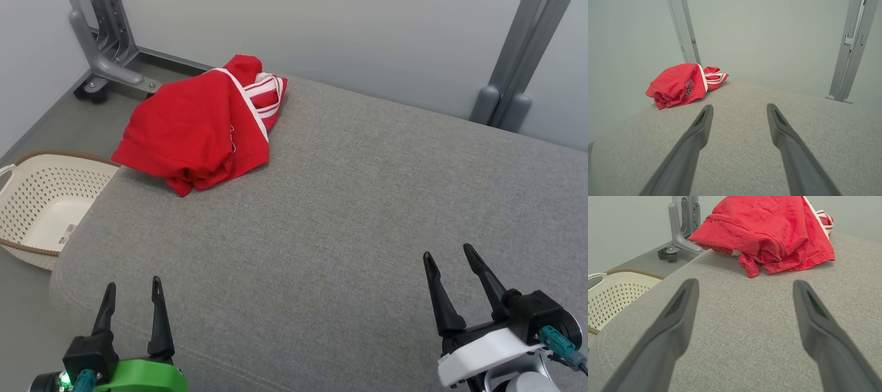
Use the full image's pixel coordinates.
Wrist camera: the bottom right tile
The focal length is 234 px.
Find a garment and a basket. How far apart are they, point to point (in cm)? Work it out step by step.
Garment: at (767, 228), depth ≈ 33.9 cm
Basket: at (590, 308), depth ≈ 65.1 cm
Offset in the image plane ≈ 48.7 cm
Depth offset = 65.1 - 33.9 = 31.2 cm
Distance = sqrt(offset in the image plane^2 + depth offset^2) = sqrt(48.7^2 + 31.2^2) = 57.8 cm
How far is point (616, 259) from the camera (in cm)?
83.4
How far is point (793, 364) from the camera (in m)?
0.231
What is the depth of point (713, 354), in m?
0.241
